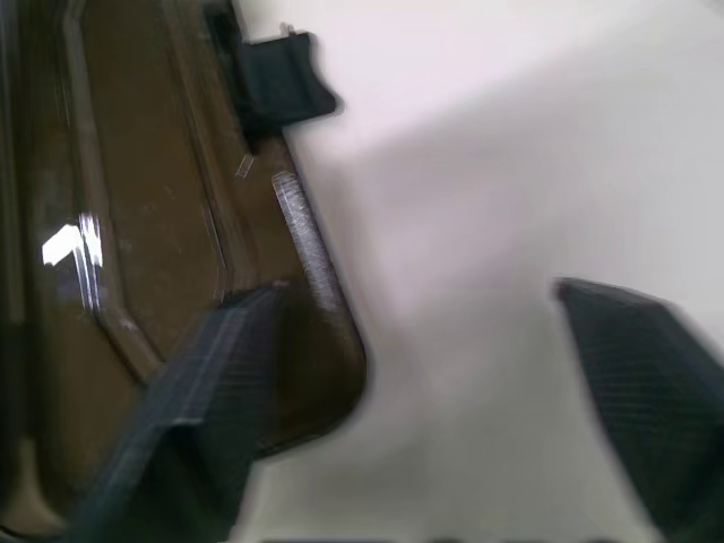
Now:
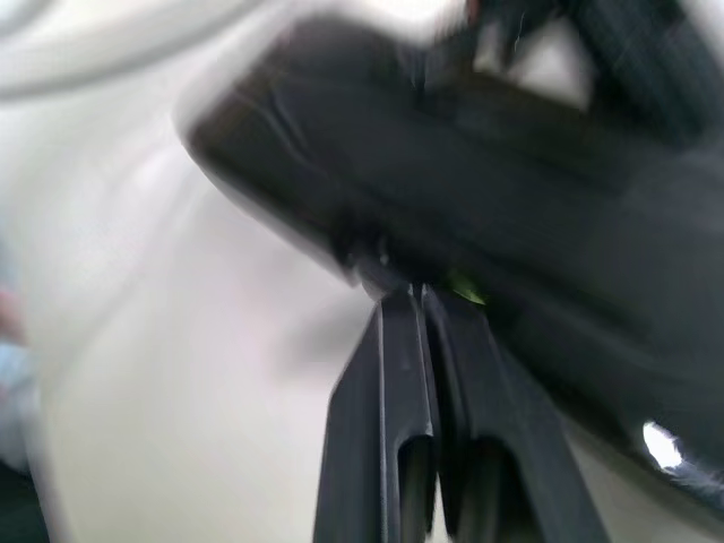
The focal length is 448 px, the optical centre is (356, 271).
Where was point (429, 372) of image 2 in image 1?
on the gripper
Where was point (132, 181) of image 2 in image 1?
out of view
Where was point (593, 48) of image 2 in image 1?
out of view
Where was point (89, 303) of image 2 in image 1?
out of view
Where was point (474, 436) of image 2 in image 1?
on the gripper
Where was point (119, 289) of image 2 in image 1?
out of view
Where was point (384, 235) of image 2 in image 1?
moved
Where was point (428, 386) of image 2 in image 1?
on the gripper
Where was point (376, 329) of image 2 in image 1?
on the gripper
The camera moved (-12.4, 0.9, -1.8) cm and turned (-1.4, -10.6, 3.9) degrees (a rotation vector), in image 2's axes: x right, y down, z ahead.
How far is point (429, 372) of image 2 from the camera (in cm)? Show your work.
In image 1: it moves with the camera, so can't triangulate
Depth: about 6.5 cm
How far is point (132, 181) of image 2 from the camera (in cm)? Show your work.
In image 1: out of view, so can't triangulate
Depth: about 18.1 cm
